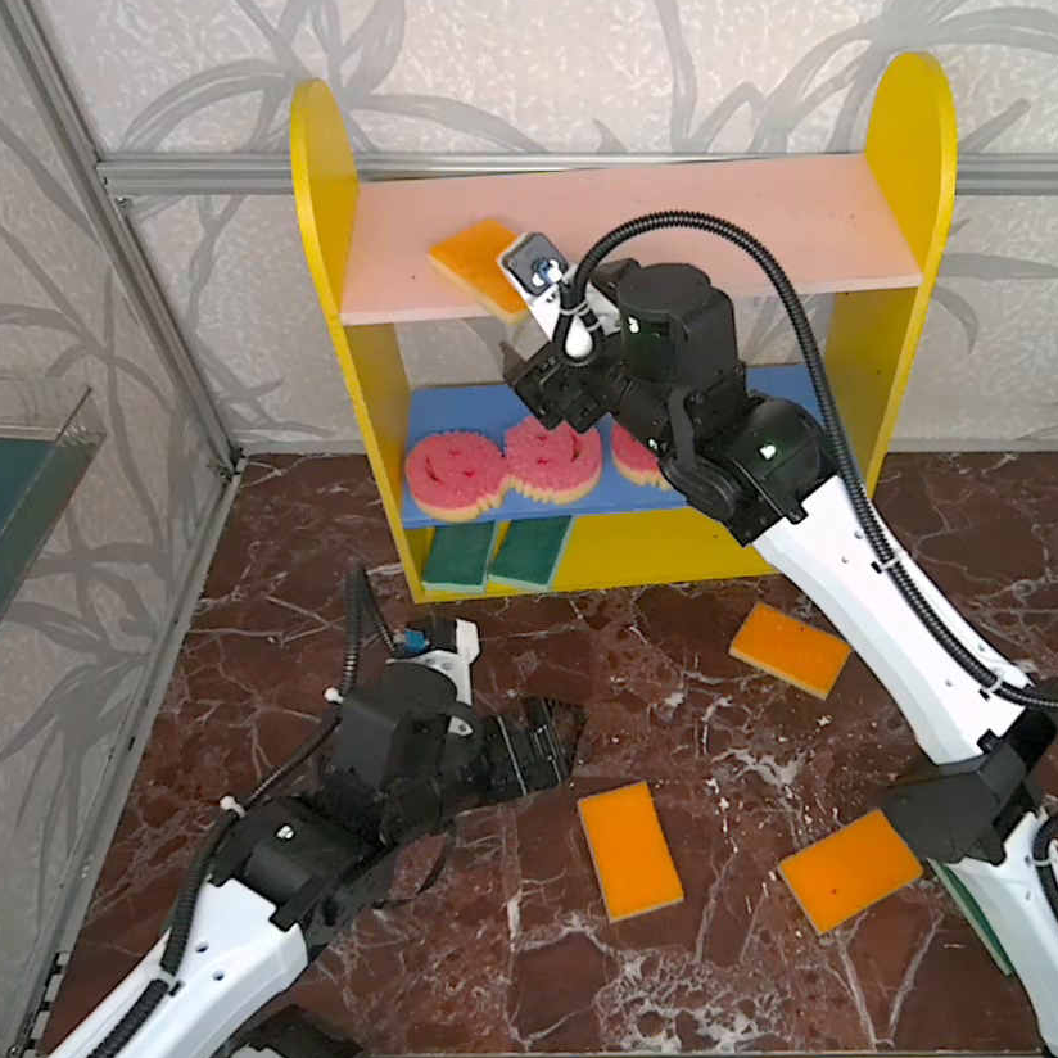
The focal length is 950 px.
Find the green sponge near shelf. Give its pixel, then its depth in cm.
(457, 552), 109.7 cm
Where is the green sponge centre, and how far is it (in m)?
(528, 559), 1.095 m
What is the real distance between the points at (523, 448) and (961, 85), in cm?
56.4
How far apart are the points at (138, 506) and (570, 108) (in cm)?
65.9
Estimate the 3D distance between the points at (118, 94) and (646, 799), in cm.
85.1
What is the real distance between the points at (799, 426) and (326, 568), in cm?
72.3
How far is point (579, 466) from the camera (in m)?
0.971
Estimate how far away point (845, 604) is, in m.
0.571
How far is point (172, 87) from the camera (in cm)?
91.4
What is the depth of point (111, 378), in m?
1.035
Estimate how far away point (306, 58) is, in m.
0.895
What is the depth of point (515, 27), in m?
0.878
